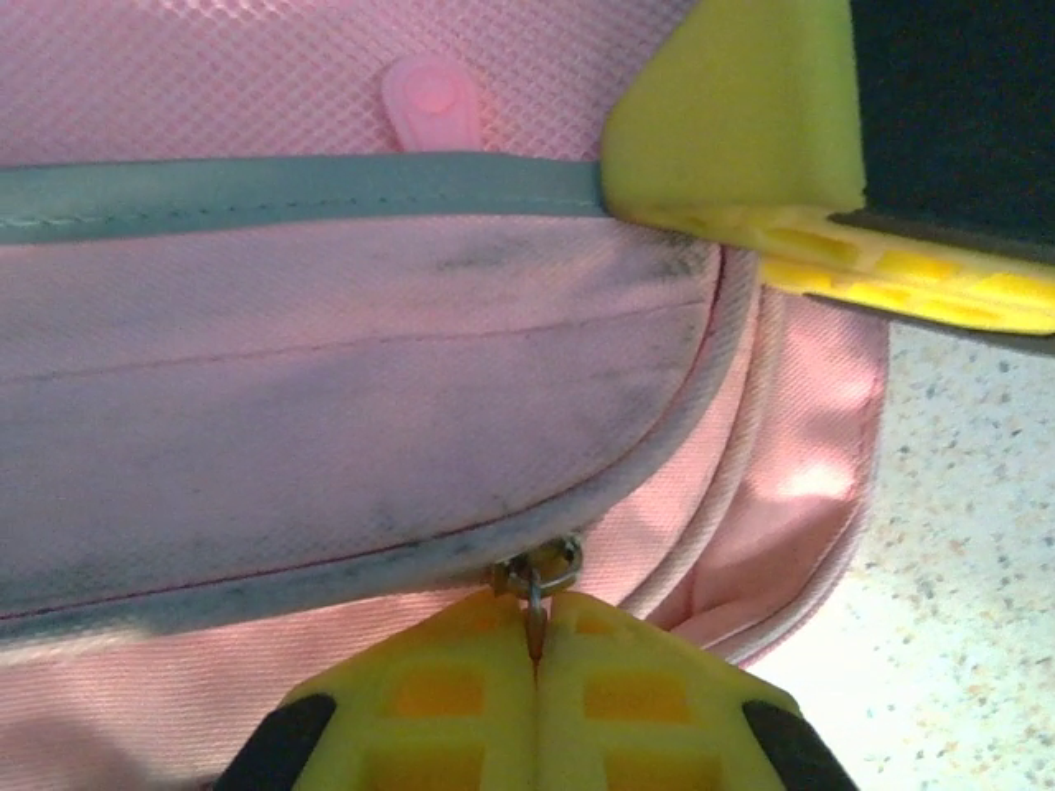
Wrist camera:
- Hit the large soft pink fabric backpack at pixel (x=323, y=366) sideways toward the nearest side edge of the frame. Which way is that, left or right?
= left
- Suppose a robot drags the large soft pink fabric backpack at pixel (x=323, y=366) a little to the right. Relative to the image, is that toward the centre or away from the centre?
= toward the centre
